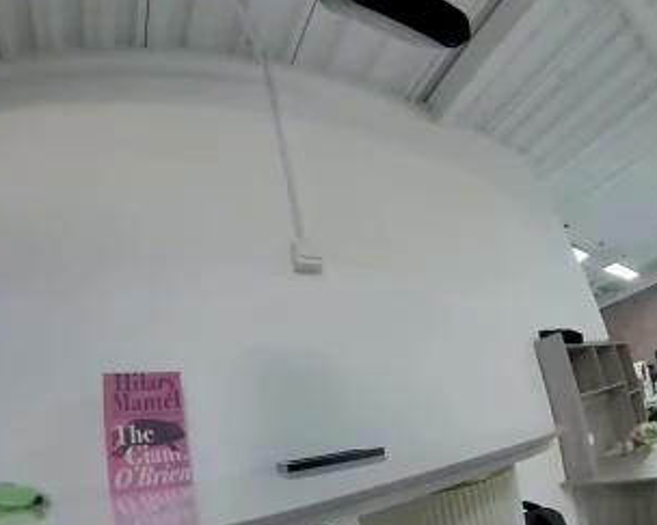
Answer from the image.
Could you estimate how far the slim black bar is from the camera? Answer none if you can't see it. The camera is 53.2 cm from the slim black bar.
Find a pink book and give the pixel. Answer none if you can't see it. (145, 439)
